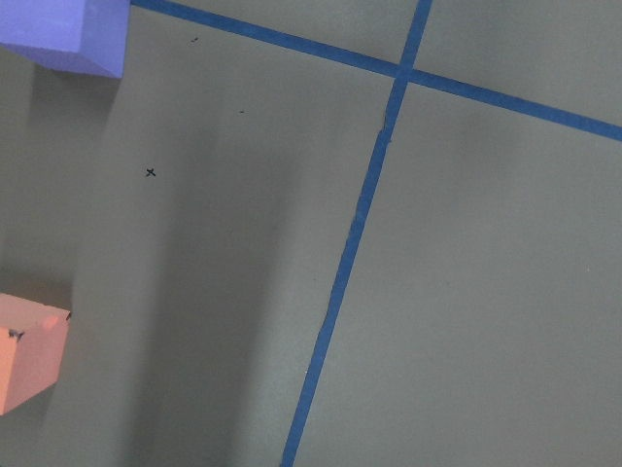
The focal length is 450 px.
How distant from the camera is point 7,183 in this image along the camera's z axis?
1.157ft

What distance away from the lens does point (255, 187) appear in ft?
1.142

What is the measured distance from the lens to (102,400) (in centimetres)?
36.1

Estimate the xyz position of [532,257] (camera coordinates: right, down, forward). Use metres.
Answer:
(0.169, 0.019, 0.346)

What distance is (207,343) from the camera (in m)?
0.356

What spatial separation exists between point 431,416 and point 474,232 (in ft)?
0.491

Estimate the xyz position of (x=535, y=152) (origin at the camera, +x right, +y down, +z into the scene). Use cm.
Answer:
(17.0, -6.1, 34.1)

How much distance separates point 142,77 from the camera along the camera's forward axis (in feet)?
1.133

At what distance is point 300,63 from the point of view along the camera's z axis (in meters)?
0.342

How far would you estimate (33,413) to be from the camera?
36.3 centimetres

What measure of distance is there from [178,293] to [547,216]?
29.2cm

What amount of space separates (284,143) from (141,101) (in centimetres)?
11.5

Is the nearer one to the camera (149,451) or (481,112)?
(481,112)

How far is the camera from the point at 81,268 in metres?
0.355

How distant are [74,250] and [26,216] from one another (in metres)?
0.046

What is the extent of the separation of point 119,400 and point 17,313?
0.102 meters

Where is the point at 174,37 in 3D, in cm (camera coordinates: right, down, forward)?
(-10.5, -14.8, 34.3)

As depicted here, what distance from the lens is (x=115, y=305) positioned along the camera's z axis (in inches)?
14.03

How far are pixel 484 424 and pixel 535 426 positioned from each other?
4.1cm

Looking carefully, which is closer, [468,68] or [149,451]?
[468,68]
